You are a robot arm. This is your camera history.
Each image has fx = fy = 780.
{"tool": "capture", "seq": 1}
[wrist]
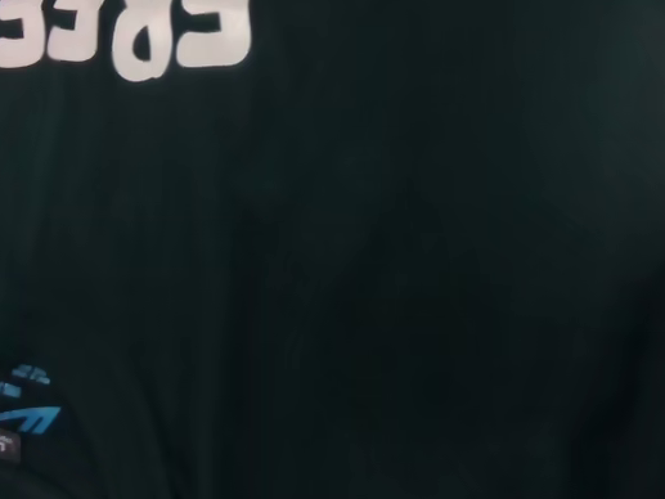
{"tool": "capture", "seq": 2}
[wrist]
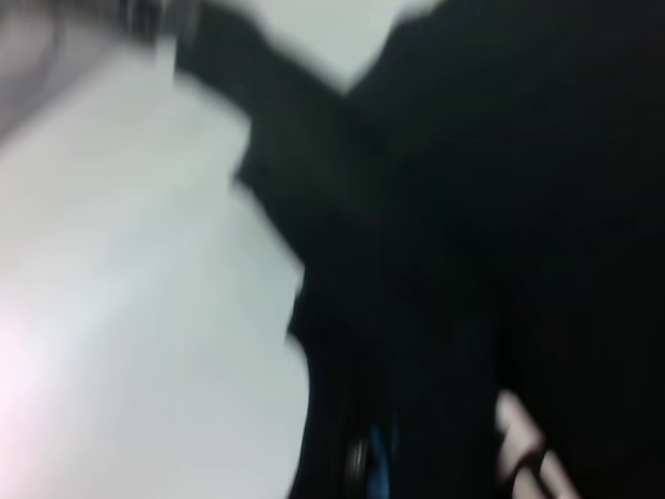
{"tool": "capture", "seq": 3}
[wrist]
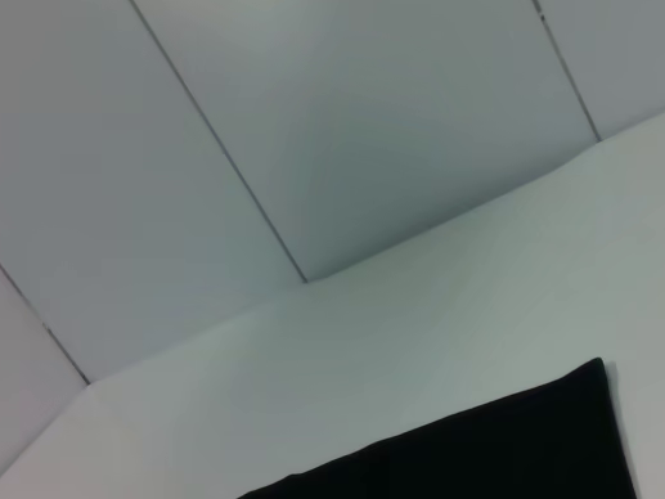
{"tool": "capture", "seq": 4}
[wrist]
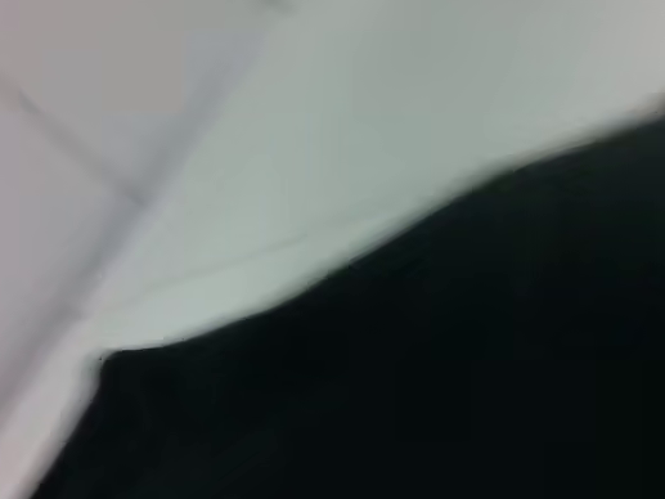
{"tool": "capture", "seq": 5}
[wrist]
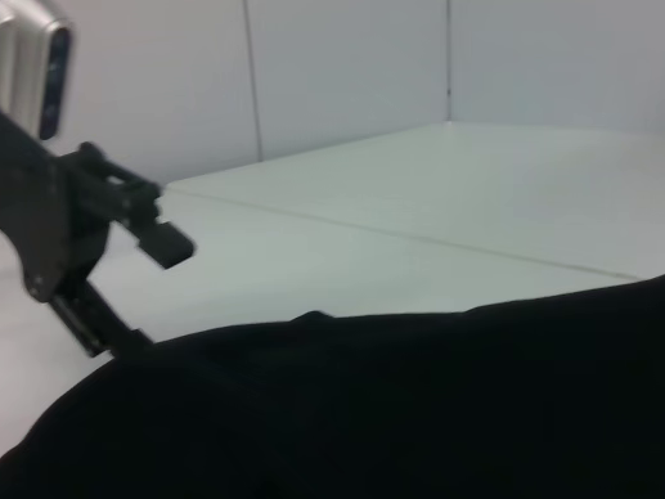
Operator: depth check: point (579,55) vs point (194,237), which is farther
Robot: Point (579,55) is the farther one.
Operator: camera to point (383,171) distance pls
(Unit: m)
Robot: That's 1.005 metres.
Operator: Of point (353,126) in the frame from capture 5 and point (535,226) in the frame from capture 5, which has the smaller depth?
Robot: Point (535,226) in the frame from capture 5 is closer to the camera.
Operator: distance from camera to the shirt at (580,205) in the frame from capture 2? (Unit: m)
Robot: I'd estimate 0.413 metres.
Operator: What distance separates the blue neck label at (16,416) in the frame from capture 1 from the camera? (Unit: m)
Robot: I'd estimate 0.322 metres.
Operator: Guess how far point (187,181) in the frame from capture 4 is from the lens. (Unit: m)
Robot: It's roughly 1.014 metres from the lens.
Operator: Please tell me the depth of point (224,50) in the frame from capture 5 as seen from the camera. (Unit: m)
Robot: Somewhere near 1.081 metres.
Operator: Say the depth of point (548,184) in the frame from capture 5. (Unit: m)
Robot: The depth is 0.873 metres.
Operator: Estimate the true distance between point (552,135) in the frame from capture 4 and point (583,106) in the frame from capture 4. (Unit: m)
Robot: It comes to 0.025 metres.
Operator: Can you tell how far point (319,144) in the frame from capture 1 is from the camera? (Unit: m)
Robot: Looks like 0.268 metres.
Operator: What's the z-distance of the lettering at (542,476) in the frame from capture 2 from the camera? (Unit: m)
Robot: Depth: 0.303 metres.
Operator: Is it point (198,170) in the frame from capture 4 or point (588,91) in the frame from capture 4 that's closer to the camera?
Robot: The closer one is point (588,91) in the frame from capture 4.
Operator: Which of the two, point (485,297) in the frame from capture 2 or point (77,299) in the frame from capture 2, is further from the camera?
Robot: Point (77,299) in the frame from capture 2, I'd say.
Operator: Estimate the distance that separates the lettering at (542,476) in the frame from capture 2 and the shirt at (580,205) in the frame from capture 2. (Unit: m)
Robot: 0.165 metres or so.
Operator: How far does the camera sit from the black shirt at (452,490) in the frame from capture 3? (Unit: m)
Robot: Maybe 0.455 metres.
